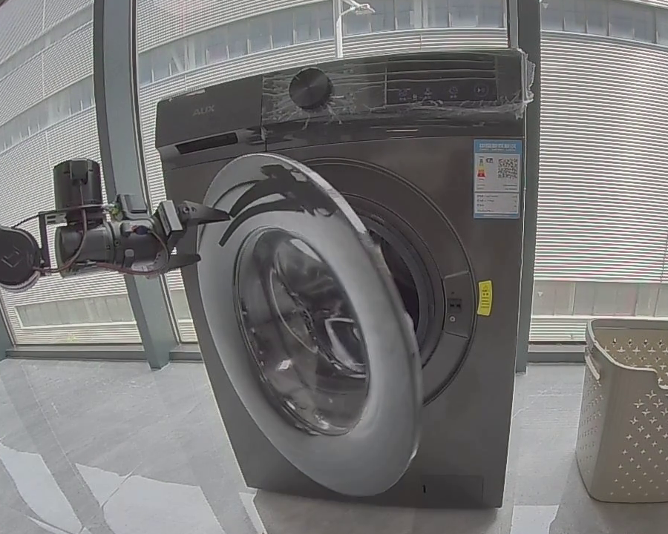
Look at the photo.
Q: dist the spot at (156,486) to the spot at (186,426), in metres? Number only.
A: 0.274
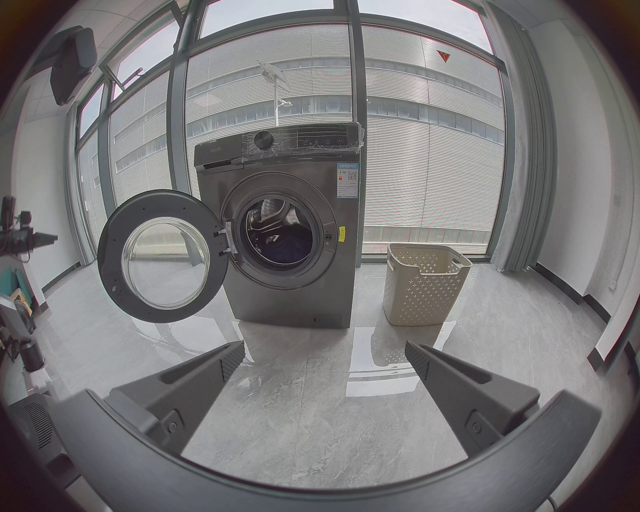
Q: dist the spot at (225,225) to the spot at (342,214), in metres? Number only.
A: 0.437
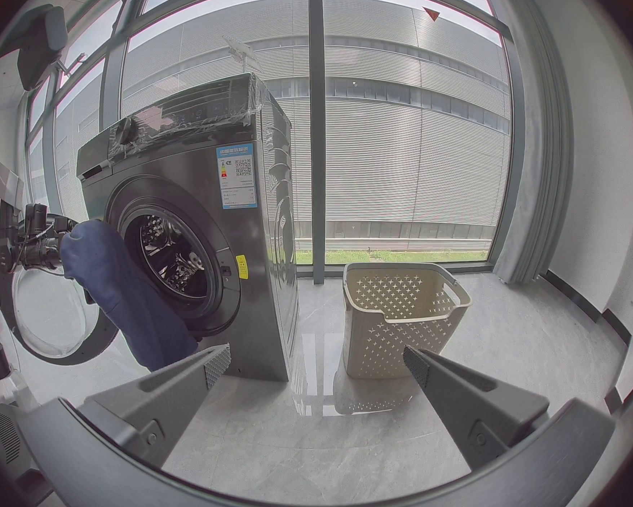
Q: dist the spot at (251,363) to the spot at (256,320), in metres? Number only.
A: 0.209
